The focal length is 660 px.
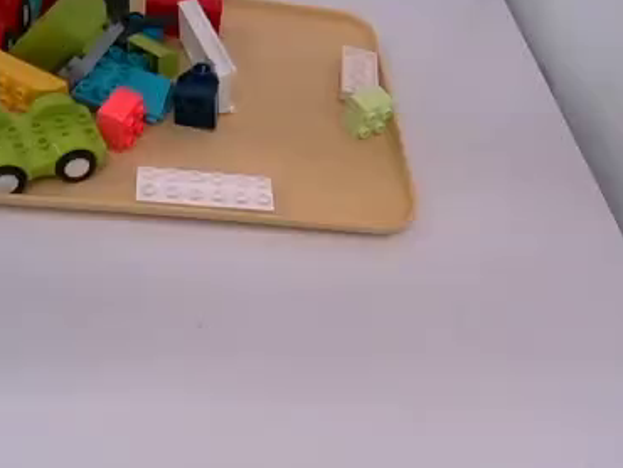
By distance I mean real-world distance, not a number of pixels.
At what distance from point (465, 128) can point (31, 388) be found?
416mm

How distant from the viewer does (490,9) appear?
0.737 metres

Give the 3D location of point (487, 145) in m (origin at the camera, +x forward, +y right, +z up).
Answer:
(0.587, 0.151, 0.075)

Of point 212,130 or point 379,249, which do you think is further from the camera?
point 212,130

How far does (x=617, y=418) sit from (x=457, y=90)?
32.4cm

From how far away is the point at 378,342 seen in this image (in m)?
0.430

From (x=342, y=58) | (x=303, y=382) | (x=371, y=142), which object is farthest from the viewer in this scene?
(x=342, y=58)

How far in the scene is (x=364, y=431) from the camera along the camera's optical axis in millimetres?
387

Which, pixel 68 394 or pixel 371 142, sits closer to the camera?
pixel 68 394

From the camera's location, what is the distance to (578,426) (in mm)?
425

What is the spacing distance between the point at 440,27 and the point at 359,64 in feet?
0.489

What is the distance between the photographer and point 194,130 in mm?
509

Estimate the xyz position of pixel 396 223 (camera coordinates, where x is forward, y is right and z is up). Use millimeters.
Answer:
(493, 62, 7)

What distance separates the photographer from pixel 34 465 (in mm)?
328

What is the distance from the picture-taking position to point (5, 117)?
0.440 metres

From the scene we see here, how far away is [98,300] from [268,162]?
174 mm

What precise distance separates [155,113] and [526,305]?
0.303 m

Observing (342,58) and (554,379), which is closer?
(554,379)

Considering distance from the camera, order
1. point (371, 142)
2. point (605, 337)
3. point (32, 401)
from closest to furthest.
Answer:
point (32, 401) < point (605, 337) < point (371, 142)

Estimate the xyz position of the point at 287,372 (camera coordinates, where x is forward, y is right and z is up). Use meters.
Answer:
(0.399, -0.015, -0.085)

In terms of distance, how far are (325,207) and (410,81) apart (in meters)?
0.193

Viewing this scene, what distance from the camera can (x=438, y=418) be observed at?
1.327ft

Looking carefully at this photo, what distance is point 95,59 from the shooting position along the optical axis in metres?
0.495
